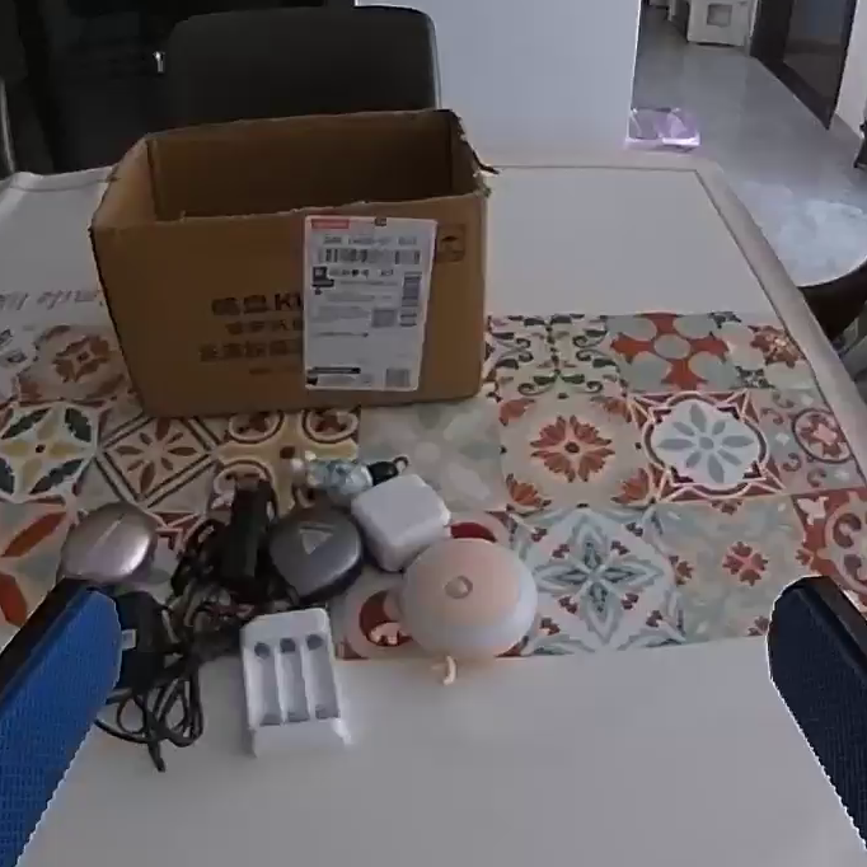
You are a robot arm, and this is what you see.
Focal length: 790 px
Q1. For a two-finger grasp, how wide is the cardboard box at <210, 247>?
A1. Around 230 millimetres, I'd say.

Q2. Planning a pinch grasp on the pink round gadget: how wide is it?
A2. I'd say 70 millimetres.

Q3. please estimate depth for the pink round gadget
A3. I'd estimate 378 millimetres.

